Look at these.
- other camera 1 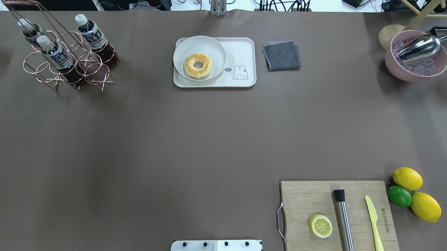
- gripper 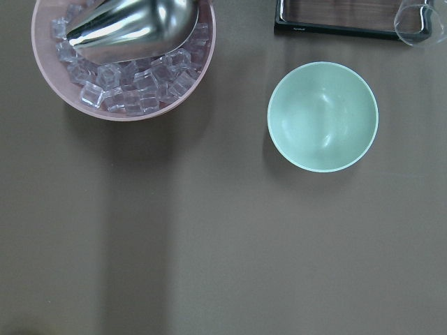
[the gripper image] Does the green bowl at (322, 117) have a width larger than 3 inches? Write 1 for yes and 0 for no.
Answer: 1
